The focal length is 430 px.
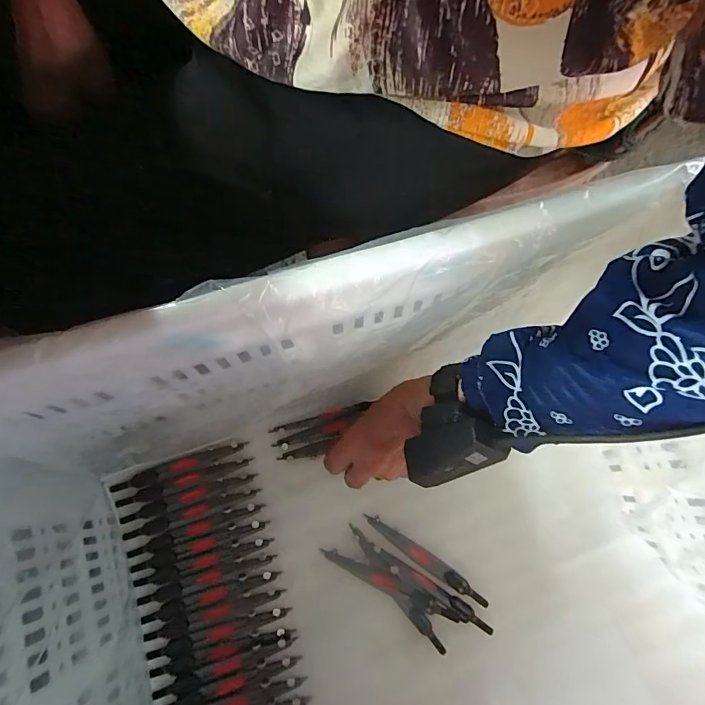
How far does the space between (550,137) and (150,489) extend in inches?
17.27

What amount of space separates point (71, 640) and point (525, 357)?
370 millimetres

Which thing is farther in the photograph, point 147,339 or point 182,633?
point 182,633

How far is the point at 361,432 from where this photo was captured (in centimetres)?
34.6

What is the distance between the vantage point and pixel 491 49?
0.161 meters

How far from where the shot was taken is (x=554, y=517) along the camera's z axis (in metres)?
0.380

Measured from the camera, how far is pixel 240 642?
36.3 centimetres

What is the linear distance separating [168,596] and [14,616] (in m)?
0.144

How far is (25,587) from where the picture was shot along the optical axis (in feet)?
0.883

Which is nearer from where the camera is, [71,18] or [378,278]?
[378,278]

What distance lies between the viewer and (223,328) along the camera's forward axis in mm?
203

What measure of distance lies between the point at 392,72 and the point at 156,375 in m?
0.188

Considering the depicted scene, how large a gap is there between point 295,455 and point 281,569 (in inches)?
4.11

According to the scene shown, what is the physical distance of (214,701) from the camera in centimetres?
34.8

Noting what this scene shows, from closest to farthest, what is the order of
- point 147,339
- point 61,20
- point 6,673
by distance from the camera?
point 147,339 < point 6,673 < point 61,20

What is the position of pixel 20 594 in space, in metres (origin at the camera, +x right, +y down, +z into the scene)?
(-0.213, 0.157, 0.264)

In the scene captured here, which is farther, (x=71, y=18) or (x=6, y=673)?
(x=71, y=18)

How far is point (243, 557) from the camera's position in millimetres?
387

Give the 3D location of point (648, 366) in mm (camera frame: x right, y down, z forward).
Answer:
(136, 7, 196)

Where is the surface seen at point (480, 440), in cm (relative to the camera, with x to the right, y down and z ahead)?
(7.5, 5.3, 25.0)

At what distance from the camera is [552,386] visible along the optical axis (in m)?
0.238

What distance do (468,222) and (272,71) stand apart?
0.420 feet

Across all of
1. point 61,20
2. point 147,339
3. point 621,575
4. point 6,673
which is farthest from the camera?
point 621,575
